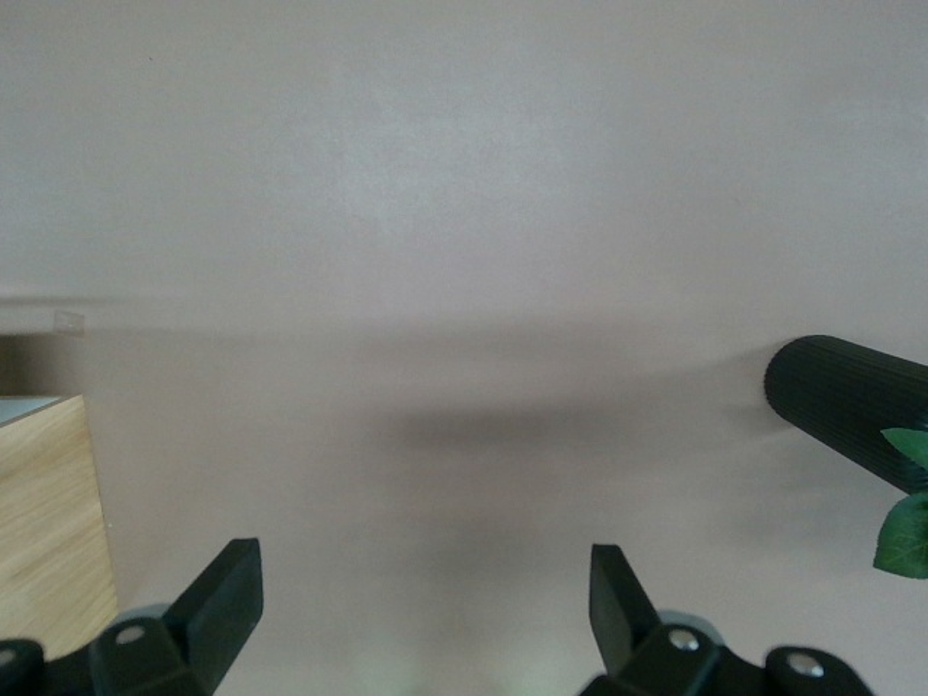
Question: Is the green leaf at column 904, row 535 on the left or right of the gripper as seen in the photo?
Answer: right

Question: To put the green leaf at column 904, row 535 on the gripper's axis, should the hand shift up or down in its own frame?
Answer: down

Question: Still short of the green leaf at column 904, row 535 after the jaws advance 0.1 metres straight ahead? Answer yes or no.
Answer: yes

